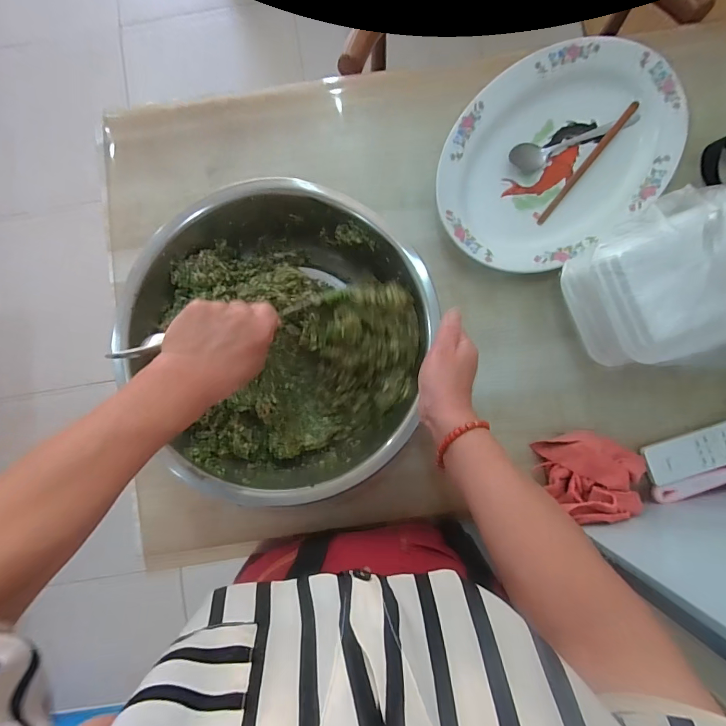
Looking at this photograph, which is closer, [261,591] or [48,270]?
[261,591]

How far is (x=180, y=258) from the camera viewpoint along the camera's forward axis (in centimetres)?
48.6

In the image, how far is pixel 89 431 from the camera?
0.286m

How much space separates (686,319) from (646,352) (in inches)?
1.79

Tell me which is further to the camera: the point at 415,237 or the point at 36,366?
the point at 36,366

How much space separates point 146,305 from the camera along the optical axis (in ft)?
1.542

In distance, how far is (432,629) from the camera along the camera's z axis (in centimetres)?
24.5

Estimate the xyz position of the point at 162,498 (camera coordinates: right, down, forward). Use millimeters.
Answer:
(-263, 178, 538)

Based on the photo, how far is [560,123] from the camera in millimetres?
551

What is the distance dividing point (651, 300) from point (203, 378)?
431 millimetres

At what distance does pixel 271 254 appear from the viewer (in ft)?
1.785

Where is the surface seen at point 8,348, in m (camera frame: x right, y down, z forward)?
(-1.230, -0.052, 1.422)

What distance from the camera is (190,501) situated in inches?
21.62

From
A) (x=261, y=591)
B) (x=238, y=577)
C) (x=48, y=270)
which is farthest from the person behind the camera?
(x=48, y=270)

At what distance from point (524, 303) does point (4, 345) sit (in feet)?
5.573

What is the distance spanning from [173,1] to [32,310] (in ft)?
4.097

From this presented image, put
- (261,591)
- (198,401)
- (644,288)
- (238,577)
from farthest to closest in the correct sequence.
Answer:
(238,577)
(644,288)
(198,401)
(261,591)

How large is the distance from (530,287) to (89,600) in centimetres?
66.1

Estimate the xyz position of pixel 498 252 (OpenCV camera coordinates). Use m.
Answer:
(0.172, -0.140, 0.520)

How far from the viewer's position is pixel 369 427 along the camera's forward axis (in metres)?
0.494

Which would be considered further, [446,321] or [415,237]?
[415,237]

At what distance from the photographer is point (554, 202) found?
0.539 m

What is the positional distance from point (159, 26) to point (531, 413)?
74.11 inches
